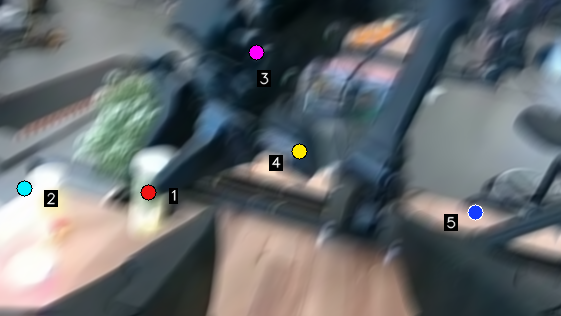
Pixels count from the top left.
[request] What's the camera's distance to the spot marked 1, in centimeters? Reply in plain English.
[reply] It's about 29 cm away.
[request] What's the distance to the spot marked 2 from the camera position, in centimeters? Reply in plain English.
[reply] Around 188 cm.
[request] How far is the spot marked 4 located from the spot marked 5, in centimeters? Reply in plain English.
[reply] roughly 56 cm
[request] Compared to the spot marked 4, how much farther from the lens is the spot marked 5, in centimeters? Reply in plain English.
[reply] 44 cm behind.
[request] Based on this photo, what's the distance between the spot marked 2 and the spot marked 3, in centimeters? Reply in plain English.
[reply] It comes to 200 cm.
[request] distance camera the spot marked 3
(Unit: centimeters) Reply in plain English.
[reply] It's roughly 28 cm from the lens.
